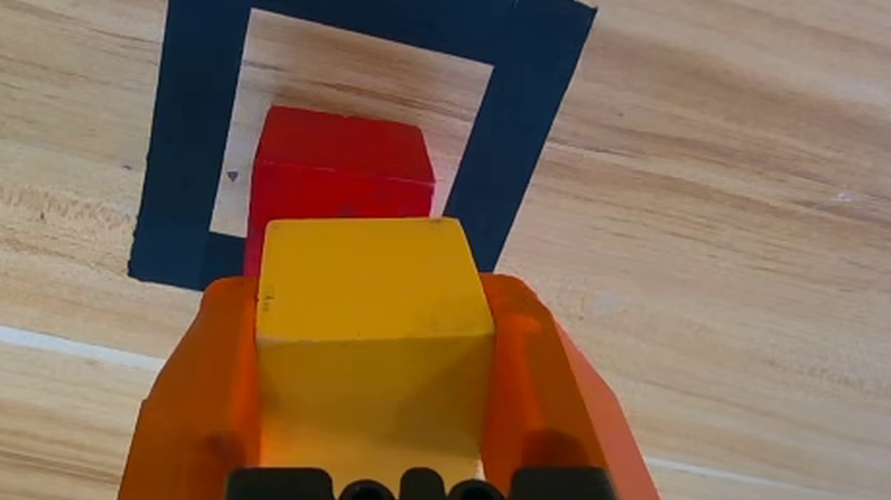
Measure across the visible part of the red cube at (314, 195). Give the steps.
Actual span ≈ 3.9 cm
Edges: (250, 189), (431, 207)
Apparent span = √((431 − 250)² + (207 − 189)²) = 182 px
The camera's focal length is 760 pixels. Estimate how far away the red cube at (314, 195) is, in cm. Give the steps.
Depth = focal length × actual span ÷ apparent span = 760 × 3.9 ÷ 182 = 16.3 cm
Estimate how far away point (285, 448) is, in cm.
13.7
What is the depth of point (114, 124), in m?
0.199
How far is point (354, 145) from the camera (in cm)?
17.8
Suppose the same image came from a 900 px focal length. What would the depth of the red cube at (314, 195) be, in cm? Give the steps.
Depth = focal length × actual span ÷ apparent span = 900 × 3.9 ÷ 182 = 19.3 cm
